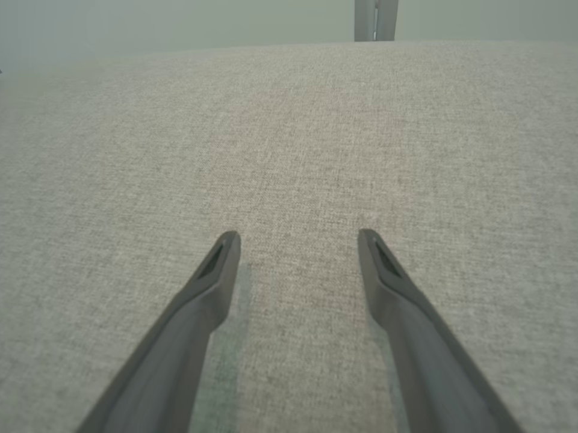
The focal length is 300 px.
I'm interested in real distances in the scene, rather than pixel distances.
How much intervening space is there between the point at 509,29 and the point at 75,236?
2.226 ft

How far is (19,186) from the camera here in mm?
171

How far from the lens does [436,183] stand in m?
0.132

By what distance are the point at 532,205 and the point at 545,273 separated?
0.033 metres

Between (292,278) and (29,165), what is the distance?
0.193 metres

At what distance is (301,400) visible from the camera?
0.086 metres

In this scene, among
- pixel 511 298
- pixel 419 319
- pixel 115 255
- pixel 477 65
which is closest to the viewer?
pixel 419 319

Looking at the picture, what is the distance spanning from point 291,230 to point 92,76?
300 mm

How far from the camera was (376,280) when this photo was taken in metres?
0.085

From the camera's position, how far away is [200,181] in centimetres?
15.1

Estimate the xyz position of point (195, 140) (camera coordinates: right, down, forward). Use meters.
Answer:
(-0.056, -0.046, 0.177)

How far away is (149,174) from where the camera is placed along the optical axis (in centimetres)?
16.1

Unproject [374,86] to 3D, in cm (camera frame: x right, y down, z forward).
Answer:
(5.8, -8.7, 19.8)

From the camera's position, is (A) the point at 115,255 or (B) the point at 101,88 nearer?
(A) the point at 115,255

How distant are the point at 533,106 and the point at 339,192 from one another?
0.131 m

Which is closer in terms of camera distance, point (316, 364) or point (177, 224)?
point (316, 364)

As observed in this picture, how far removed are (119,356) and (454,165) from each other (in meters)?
0.159

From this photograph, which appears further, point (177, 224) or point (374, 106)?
point (374, 106)

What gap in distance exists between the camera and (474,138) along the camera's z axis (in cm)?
15.0

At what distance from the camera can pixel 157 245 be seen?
0.128 metres

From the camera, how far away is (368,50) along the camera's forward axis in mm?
248

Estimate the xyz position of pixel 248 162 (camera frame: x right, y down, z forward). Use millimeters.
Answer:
(-21, -28, 156)

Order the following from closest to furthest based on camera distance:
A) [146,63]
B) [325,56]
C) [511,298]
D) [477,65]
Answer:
1. [511,298]
2. [477,65]
3. [325,56]
4. [146,63]
